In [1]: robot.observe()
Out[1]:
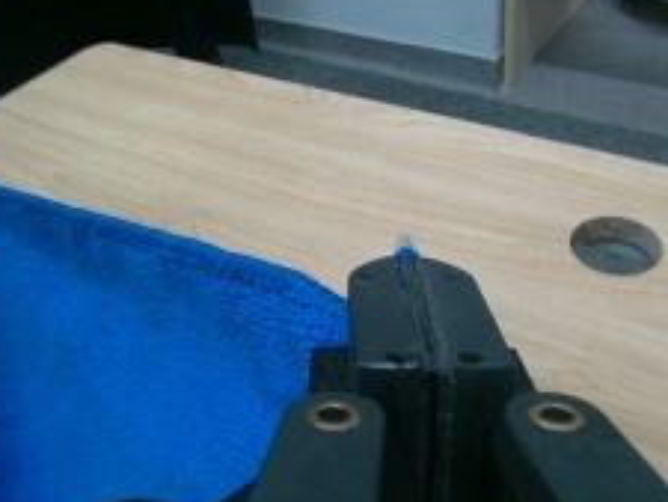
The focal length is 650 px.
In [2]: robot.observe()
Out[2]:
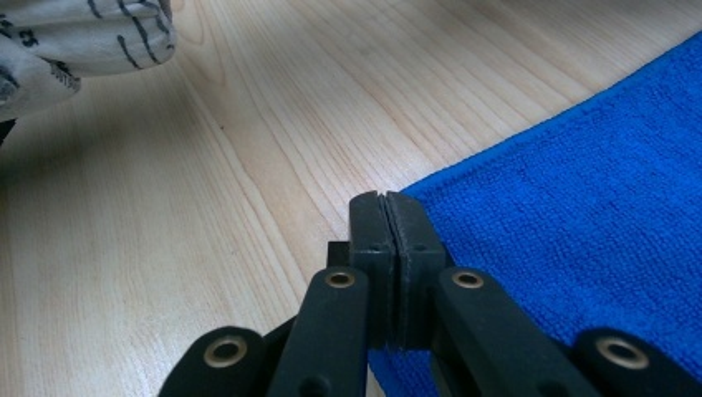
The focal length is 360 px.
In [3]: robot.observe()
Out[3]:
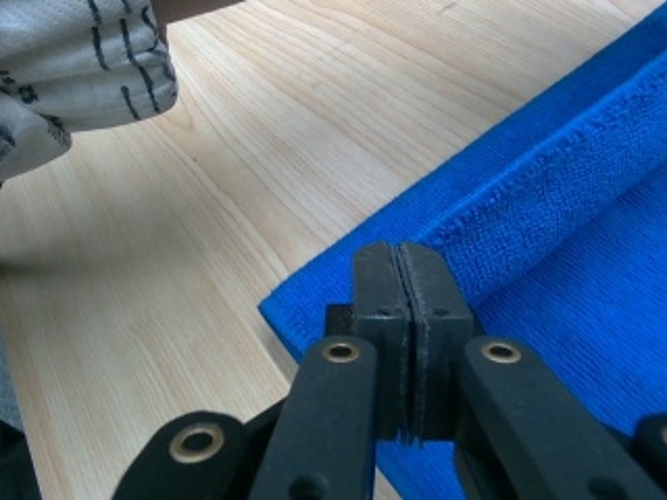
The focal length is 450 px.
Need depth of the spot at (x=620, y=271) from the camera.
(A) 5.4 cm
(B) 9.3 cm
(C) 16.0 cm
C
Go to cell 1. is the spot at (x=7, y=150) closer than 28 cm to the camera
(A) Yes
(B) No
B
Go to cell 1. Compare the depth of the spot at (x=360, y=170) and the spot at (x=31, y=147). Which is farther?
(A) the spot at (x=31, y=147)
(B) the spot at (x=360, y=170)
A
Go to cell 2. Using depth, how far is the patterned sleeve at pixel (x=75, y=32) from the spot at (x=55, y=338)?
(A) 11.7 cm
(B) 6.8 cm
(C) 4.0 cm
A
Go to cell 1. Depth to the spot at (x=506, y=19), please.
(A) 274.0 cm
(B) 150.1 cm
B
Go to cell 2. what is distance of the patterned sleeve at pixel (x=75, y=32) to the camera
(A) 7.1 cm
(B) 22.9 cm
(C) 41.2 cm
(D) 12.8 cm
D
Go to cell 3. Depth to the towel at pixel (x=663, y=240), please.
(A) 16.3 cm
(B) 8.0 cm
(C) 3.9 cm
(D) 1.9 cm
A
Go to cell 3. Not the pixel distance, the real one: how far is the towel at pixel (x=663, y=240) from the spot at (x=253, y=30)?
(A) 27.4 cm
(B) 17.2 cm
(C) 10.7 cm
A
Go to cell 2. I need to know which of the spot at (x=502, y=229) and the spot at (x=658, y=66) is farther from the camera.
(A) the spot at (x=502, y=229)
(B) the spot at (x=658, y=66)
B
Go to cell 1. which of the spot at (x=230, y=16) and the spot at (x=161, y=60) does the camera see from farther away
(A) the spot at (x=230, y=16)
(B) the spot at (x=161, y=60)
A
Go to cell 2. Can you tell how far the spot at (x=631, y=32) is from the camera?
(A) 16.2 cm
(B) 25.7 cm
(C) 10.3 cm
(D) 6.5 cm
A
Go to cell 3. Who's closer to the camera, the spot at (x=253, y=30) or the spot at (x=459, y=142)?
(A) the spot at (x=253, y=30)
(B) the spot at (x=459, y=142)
B
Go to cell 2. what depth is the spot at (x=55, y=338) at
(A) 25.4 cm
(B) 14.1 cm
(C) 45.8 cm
B
